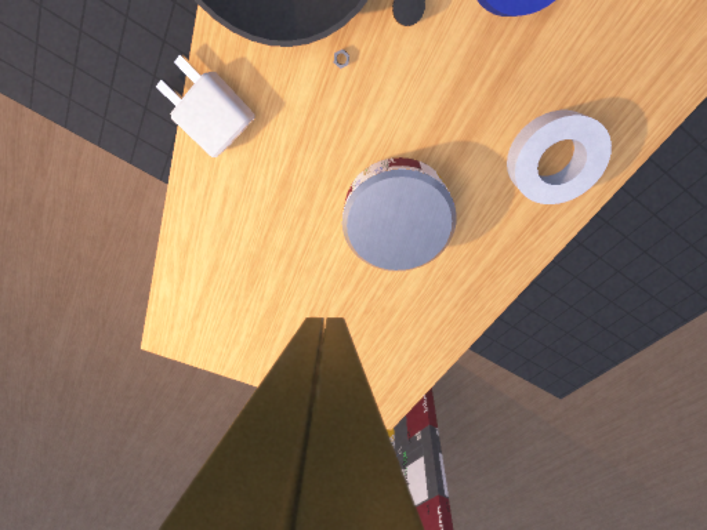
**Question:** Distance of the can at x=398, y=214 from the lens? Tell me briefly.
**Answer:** The camera is 25.6 centimeters from the can at x=398, y=214.

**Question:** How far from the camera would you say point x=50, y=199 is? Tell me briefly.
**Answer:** Close to 113.1 centimeters.

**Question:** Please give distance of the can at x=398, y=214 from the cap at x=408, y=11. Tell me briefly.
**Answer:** Straight line: 12.2 centimeters.

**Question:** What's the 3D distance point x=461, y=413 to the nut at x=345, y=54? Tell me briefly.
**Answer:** Looks like 169.0 centimeters.

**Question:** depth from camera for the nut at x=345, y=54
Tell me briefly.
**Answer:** I'd estimate 22.8 centimeters.

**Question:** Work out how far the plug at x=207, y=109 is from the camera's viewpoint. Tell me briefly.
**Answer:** 23.7 centimeters, roughly.

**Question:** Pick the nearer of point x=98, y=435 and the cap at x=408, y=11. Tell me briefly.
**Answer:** Should be the cap at x=408, y=11.

